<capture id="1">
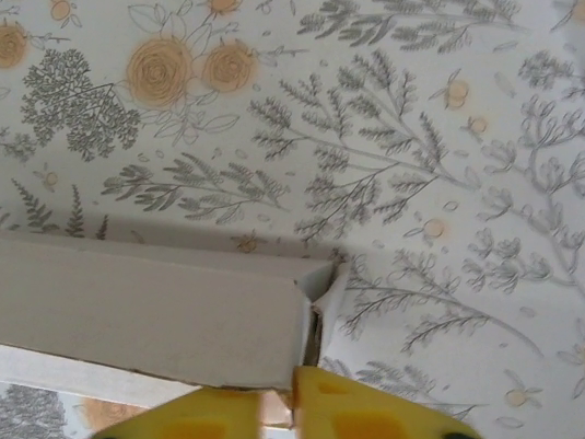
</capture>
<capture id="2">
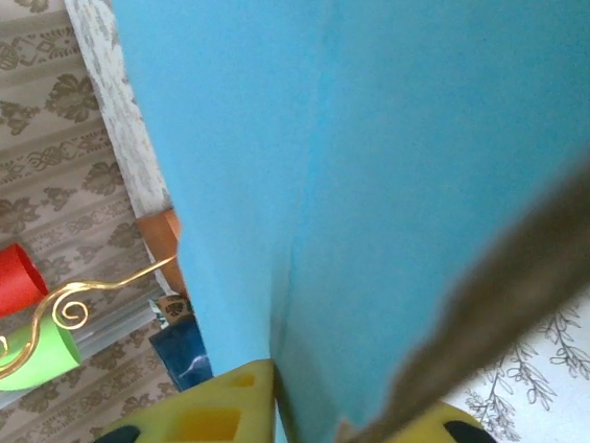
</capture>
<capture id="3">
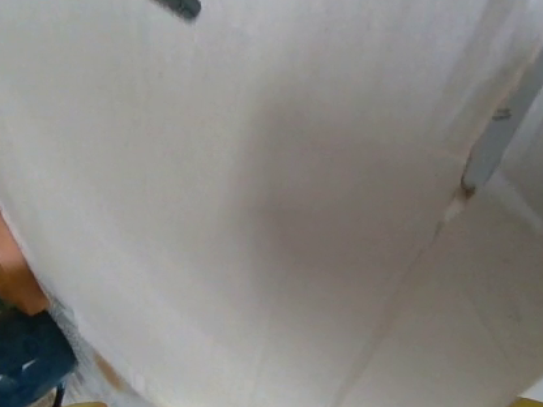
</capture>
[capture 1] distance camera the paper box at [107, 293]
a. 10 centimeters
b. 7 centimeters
a
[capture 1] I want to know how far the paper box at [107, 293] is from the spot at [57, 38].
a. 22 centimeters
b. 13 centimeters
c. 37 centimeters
a
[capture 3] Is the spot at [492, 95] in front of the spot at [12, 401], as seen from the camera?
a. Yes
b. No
a
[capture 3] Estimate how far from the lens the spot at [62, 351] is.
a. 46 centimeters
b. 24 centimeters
a
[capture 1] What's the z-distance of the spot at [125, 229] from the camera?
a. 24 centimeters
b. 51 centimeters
a
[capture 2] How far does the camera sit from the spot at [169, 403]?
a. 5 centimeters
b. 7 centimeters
b
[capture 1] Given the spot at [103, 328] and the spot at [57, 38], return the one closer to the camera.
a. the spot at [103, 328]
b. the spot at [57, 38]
a
